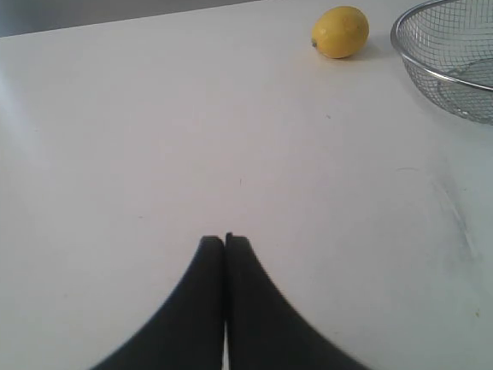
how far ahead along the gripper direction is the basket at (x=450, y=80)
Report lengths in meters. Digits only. 0.223
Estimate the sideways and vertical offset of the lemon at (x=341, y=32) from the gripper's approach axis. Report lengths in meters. 0.132 to the right and 0.034 up
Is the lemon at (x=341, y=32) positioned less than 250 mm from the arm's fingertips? no
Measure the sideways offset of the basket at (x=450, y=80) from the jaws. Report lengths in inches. 6.9 to the right
